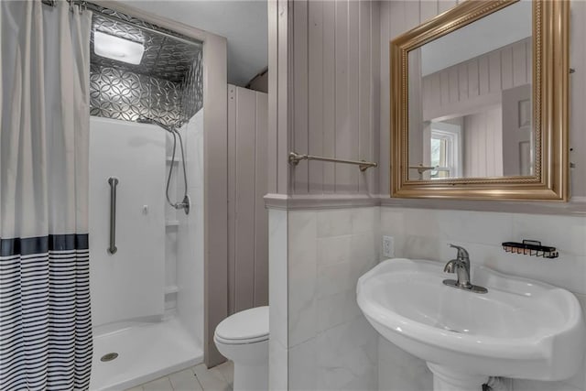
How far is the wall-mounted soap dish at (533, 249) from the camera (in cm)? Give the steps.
Opposite edges: (501, 243), (558, 252)
Physical size ≈ 18.1 cm
Size in the image = √((558 − 501)² + (252 − 243)²) = 58 px
Focal length ≈ 280 px
Depth = focal length × physical size / size in the image = 280 × 18.1 / 58 = 87.4 cm
